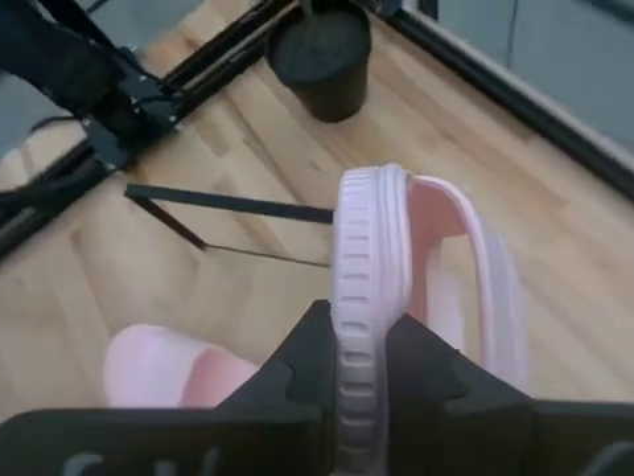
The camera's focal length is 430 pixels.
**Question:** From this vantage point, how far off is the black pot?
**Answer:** around 467 mm

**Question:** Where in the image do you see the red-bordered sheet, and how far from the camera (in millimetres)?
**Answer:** I can't answer that: there isn't a red-bordered sheet in the photo.

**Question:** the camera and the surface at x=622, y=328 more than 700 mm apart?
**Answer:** no

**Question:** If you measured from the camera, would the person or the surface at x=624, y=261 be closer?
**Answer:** This photo doesn't show any person.

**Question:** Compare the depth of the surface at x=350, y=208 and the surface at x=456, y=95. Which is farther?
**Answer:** the surface at x=456, y=95

